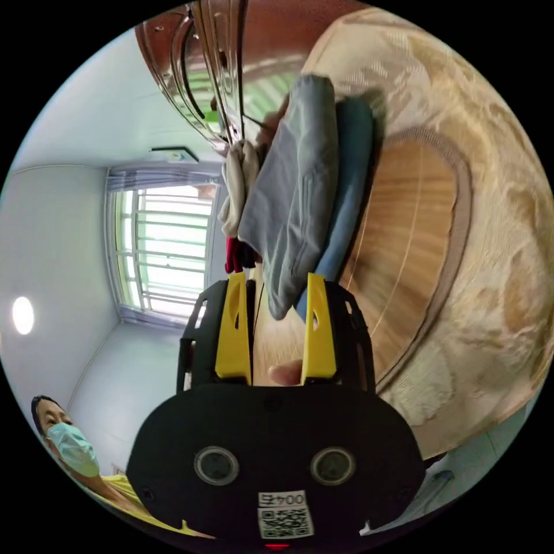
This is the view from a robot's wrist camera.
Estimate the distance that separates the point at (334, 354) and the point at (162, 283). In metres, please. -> approximately 3.199 metres
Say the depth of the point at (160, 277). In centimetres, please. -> approximately 245.0 centimetres
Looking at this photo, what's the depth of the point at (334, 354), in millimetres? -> approximately 66 millimetres
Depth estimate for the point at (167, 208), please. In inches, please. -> approximately 80.2 inches
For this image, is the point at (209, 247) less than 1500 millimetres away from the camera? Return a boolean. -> false
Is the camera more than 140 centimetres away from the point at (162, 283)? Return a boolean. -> true
